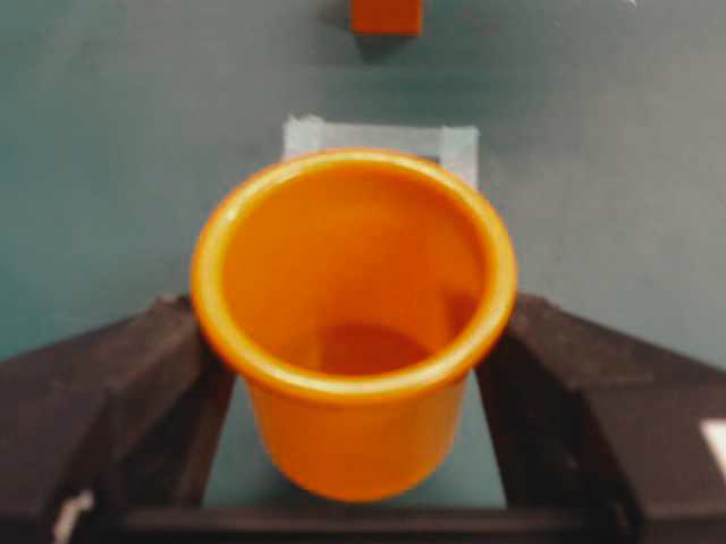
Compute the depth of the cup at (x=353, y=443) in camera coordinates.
about 4.9 in
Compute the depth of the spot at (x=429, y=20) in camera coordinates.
about 10.4 in
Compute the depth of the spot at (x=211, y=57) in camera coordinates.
about 10.1 in
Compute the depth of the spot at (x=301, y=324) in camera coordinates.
about 6.4 in
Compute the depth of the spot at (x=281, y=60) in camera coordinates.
about 10.1 in
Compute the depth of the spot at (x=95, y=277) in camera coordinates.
about 8.4 in
